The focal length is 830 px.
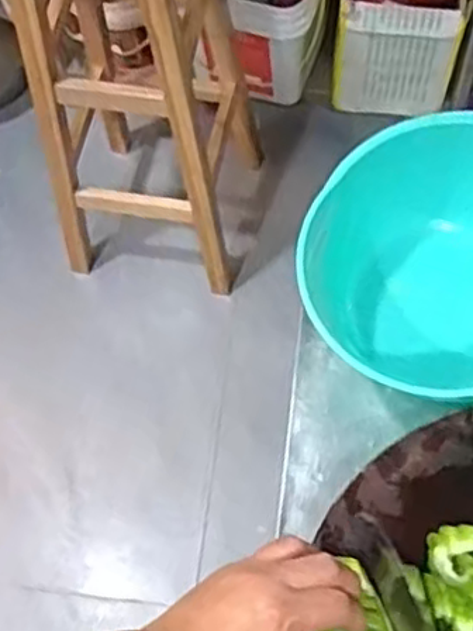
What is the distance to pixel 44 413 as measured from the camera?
4.561ft

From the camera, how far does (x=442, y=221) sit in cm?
63.2

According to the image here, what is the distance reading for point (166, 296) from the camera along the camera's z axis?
4.868 feet

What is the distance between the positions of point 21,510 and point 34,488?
0.133 ft

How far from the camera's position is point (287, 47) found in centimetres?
137.9

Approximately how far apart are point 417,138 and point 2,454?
3.242 feet

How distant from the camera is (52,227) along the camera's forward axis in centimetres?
154.4

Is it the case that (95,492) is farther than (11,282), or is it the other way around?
(11,282)

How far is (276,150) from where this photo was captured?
1.622 m

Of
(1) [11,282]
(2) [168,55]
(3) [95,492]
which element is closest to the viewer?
(2) [168,55]

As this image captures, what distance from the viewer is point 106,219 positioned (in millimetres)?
1515

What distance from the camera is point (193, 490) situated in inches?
51.57

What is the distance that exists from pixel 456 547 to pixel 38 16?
870mm

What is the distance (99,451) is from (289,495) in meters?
0.801

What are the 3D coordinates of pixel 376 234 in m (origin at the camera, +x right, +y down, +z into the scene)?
(0.107, -0.061, 0.643)

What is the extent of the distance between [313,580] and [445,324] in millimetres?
277

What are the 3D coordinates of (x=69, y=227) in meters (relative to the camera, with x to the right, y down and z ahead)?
(-0.264, -0.137, 1.325)

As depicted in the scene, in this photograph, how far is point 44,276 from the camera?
150.6 centimetres

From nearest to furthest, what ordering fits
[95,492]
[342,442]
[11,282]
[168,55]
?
1. [342,442]
2. [168,55]
3. [95,492]
4. [11,282]

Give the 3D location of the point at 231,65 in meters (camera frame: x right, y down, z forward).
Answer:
(-0.008, -0.385, 1.324)

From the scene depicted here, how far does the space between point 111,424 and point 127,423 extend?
0.026 metres

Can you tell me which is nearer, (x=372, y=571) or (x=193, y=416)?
(x=372, y=571)

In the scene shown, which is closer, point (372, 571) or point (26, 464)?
point (372, 571)
